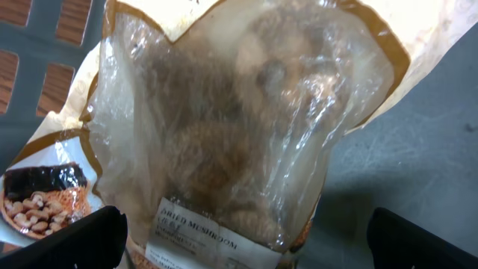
### Could you work out the full three-part move from my fingertips to the food packet at 236,82? In cm, please.
left: 0.0, up: 5.0, forward: 1.8

